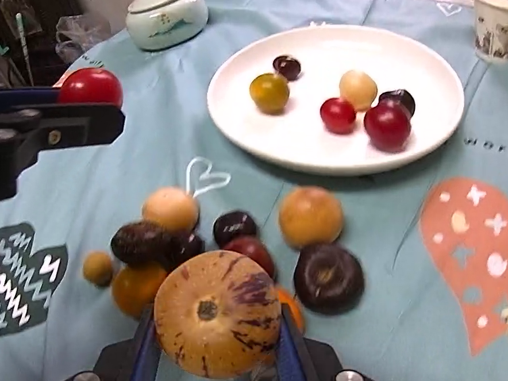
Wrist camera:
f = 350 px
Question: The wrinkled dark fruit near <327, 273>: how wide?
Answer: 4.5 centimetres.

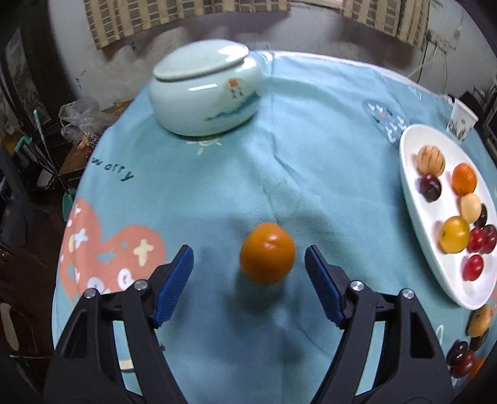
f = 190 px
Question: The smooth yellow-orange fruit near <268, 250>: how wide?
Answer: 3.4 centimetres.

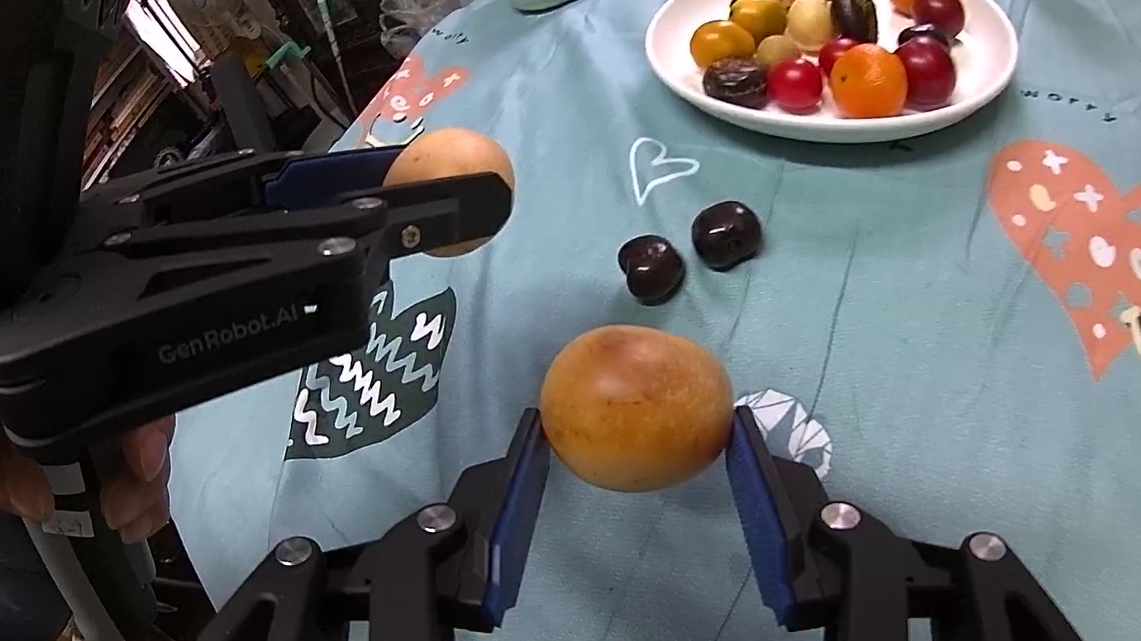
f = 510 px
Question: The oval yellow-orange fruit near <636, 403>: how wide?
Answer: 4.2 centimetres.

